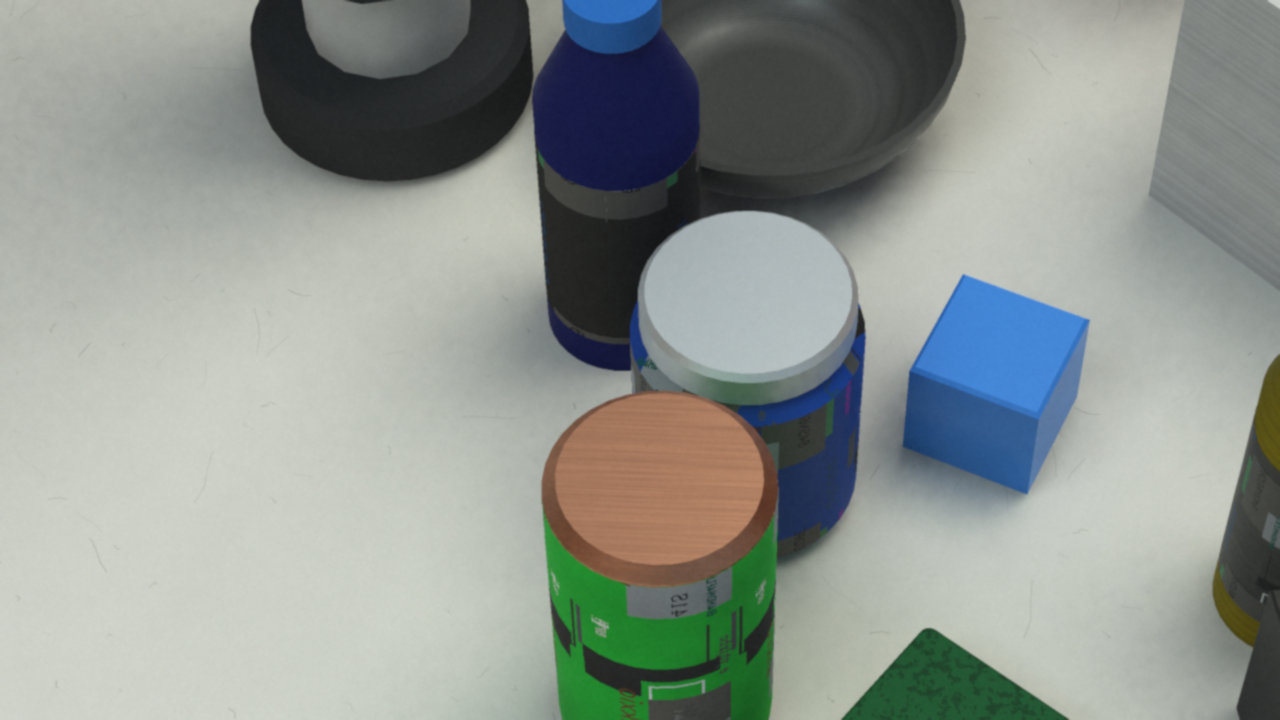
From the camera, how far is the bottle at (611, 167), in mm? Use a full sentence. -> The estimated depth of the bottle at (611, 167) from the camera is 883 mm.
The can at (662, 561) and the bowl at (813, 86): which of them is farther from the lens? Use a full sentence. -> In this photo, of the can at (662, 561) and the bowl at (813, 86), the more distant one is the bowl.
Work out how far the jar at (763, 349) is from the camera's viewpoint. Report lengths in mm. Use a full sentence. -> The depth of the jar at (763, 349) is 846 mm.
